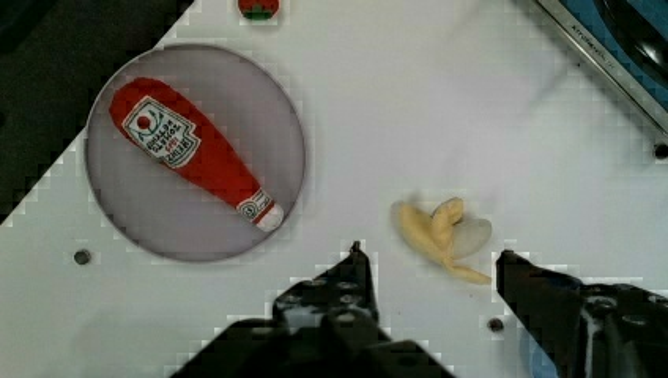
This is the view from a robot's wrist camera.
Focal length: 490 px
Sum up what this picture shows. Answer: My black gripper is over a white surface that has a red ketchup bottle-shaped object on a round plate and a small yellowish item nearby.
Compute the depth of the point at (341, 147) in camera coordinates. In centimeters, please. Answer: 56.6cm
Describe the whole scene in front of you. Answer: I'm looking down at a white surface with a round greyish plate on the left, holding a red ketchup bottle-shaped object with a white tip. To the right, a yellowish, irregularly shaped item lies beside a pale rounded piece, with my black gripper fingers reaching in from the bottom. Part of a blue and black object with a metallic edge shows at the upper right, and a dark area fills the upper left corner.
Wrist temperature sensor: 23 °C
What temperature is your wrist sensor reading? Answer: 23 °C
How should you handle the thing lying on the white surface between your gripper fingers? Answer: Gently, with a light grip.
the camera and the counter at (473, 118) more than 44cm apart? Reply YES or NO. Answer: YES
